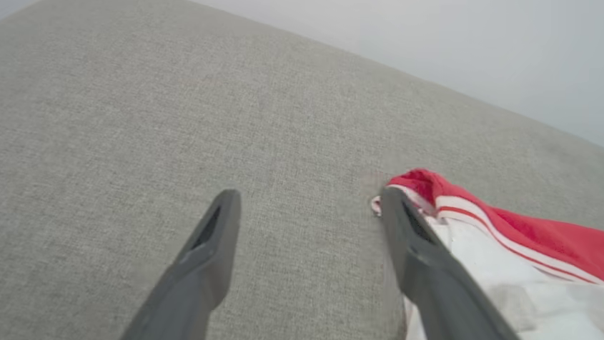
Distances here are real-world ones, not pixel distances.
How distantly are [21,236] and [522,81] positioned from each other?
688 mm

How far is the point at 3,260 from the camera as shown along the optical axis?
6.26 inches

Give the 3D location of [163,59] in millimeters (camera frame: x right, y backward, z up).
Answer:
(-118, -296, 95)

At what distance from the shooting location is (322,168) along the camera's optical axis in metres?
0.244

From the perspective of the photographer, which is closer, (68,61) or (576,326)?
(576,326)

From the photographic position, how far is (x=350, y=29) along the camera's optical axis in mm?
547

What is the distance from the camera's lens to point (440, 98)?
38.0 centimetres

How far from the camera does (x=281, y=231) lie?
0.203 m

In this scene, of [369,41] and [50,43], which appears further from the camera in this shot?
[369,41]

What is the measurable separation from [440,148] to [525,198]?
78 millimetres

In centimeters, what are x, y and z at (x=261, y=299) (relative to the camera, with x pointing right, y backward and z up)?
(-2.0, -17.7, -6.3)

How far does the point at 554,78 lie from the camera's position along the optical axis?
57.5 cm

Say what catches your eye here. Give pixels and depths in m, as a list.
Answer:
- garment [572, 299]: 0.192 m

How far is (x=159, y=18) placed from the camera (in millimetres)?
357

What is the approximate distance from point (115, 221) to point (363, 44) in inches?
19.12

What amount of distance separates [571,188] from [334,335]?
0.922 ft

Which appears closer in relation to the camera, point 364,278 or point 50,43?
point 364,278

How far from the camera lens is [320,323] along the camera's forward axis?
0.580 feet
